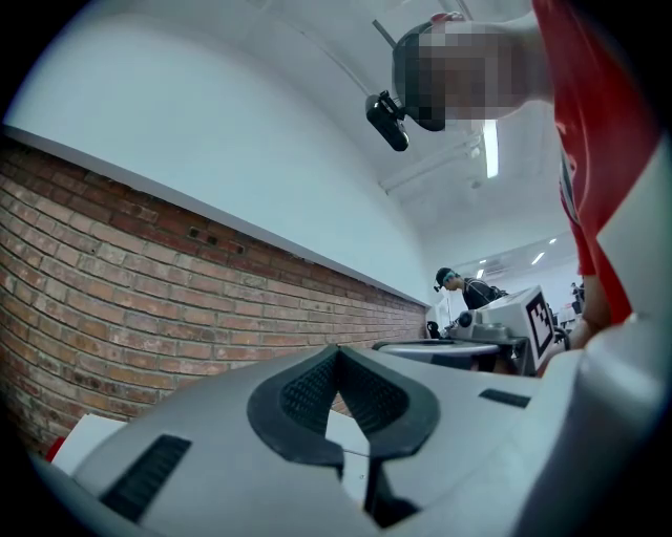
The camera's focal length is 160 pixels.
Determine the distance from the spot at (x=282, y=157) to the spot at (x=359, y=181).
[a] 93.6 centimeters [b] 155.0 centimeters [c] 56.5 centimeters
a
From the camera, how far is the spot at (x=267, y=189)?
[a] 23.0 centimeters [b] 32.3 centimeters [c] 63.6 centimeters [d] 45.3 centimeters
c
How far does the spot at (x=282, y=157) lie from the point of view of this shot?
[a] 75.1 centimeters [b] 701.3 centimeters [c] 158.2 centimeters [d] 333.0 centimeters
a
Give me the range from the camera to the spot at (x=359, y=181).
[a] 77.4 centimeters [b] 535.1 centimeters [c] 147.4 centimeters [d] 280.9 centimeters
c
